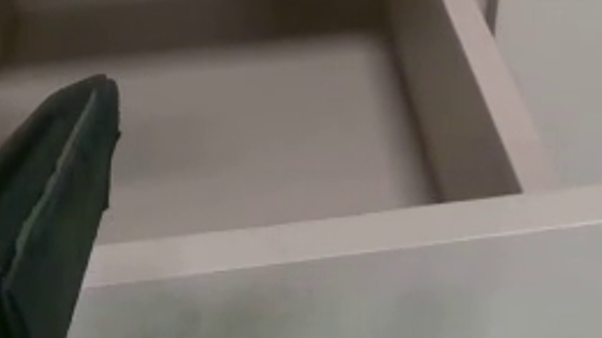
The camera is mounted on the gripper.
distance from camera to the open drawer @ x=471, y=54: 0.354 m.
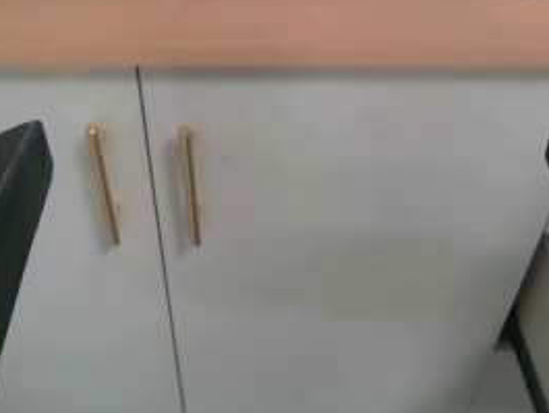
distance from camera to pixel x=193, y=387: 0.937 m.
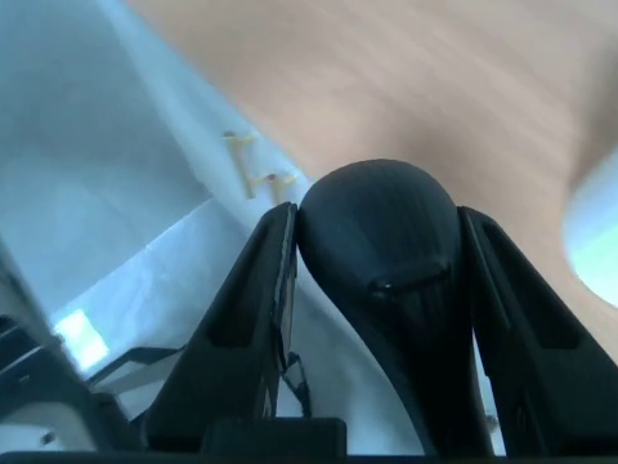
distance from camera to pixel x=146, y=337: 1.105 m.
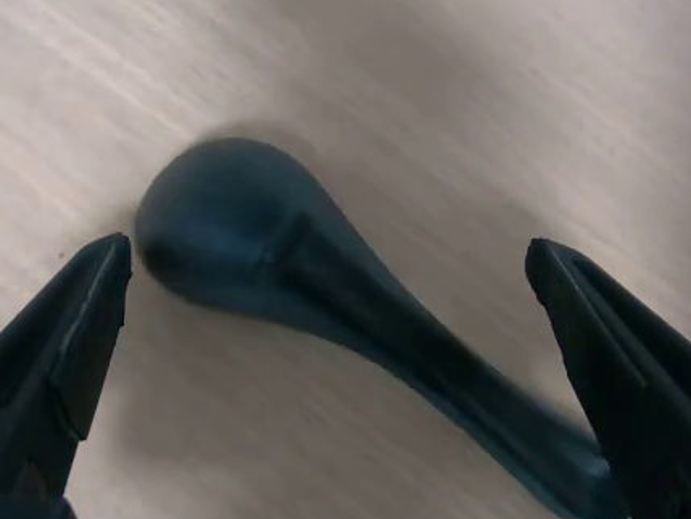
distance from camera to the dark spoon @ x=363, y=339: 0.138 m.
